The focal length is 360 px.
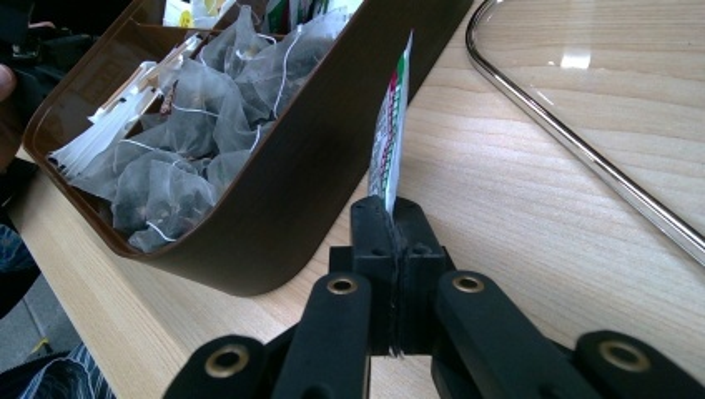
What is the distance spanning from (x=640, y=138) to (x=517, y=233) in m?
0.06

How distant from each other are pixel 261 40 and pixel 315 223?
10.0 centimetres

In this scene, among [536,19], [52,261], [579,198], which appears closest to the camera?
[579,198]

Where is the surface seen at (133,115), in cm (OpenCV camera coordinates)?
(-13.1, -5.1, 21.6)

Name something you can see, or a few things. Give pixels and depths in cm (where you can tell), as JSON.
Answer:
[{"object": "brown box", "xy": [285, 206], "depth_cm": 15.1}, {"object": "packet", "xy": [391, 125]}]

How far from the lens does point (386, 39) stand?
0.537 feet

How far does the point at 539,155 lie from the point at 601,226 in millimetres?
38

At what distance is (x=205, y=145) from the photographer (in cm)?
17.7

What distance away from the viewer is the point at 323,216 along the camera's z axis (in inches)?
6.78

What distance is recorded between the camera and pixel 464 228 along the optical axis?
0.15 m

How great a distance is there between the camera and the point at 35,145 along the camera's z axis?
255mm

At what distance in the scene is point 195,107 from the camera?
0.18 metres

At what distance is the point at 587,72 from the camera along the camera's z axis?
0.16 metres

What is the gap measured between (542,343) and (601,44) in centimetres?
16.7

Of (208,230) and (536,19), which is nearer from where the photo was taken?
(208,230)

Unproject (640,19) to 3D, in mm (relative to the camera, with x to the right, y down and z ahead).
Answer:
(130, -82, 161)

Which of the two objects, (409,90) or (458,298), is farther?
(409,90)

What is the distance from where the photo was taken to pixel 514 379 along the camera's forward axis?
0.05 m
